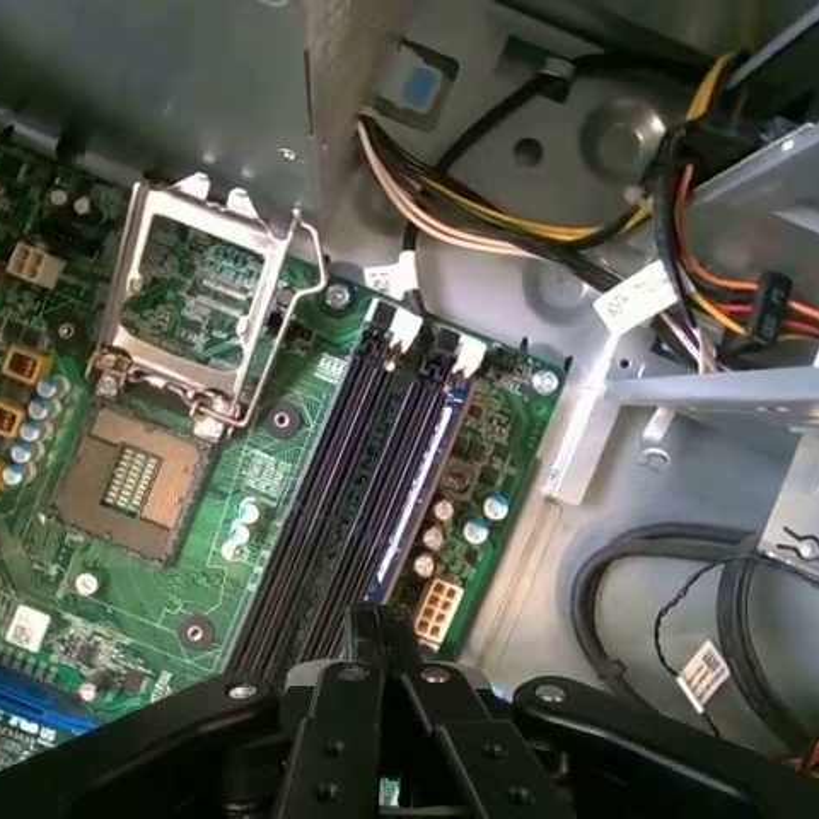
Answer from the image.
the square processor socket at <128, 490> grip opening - 4.0 centimetres
